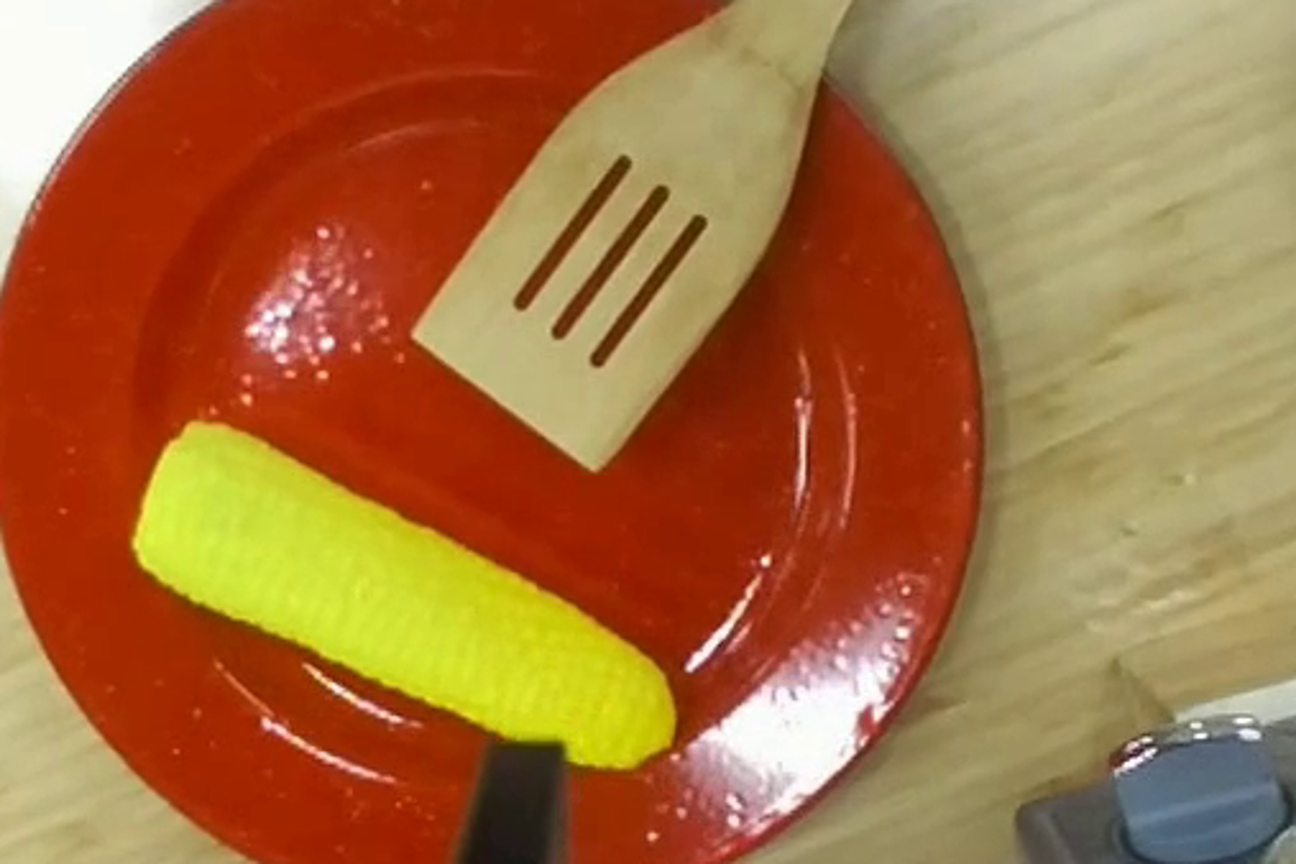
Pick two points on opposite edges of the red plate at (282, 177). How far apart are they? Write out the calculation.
Real size ~ 25.2 cm
Edge pixels: (94, 113), (865, 745)
Size in pixels = sqrt((865 - 94)**2 + (745 - 113)**2) = 997 px
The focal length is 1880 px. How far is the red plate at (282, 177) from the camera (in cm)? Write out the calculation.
Depth = focal length * real size / size in pixels = 1880 * 25.2 / 997 = 47.5 cm
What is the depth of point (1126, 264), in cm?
49.4
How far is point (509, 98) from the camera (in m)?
0.474
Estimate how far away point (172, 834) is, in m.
0.523
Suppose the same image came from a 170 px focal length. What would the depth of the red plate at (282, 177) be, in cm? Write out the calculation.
Depth = focal length * real size / size in pixels = 170 * 25.2 / 997 = 4.3 cm
